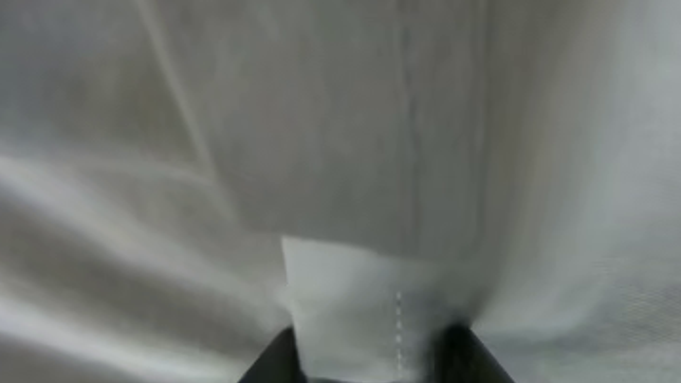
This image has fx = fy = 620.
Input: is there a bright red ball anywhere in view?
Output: no, there isn't one
Input: Does the gap between the lens and the point at (568, 84) exceed 0.2 m?
Output: no
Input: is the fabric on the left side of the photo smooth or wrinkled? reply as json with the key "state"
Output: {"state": "wrinkled"}
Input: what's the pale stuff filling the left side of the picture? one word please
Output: fabric
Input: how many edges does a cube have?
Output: a cube has 12 edges.
Input: Measured from the camera, is the spot at (239, 270) farther than the spot at (473, 29)?
Output: yes
Input: Measure how far the spot at (473, 29) and the point at (568, 84) are from each other. Answer in m.
Output: Approximately 0.019 m.
Input: Distance, the spot at (239, 270) to the spot at (566, 99), in m?
Output: Looks like 0.059 m.
